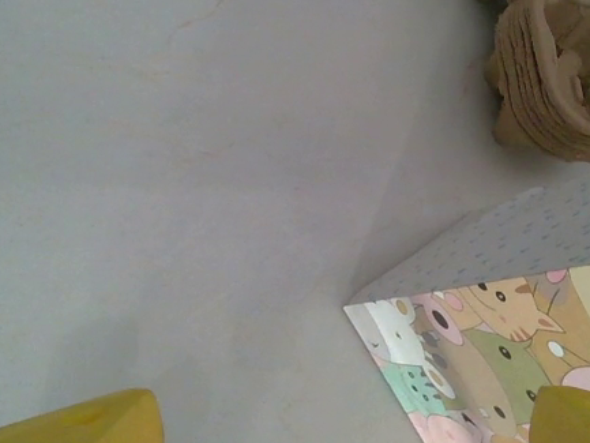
**Is the surface at x=228, y=89 nearer than 50 cm to the camera or not? Yes or no?**
Yes.

**Is the surface at x=353, y=2 nearer than 56 cm to the camera or not? Yes or no?**
Yes.

**Is the surface at x=331, y=267 nearer than 65 cm to the camera or not? Yes or no?**
Yes.

**Is the surface at x=247, y=276 nearer than 18 cm to the camera or not? Yes or no?**
No.

**Is the surface at x=29, y=47 nearer than 10 cm to the camera or not? Yes or no?**
No.

**Is the surface at x=278, y=14 nearer than 60 cm to the camera or not? Yes or no?**
Yes.

**What distance is there between the surface at x=228, y=89 and the surface at x=353, y=2?**
10.7 cm.

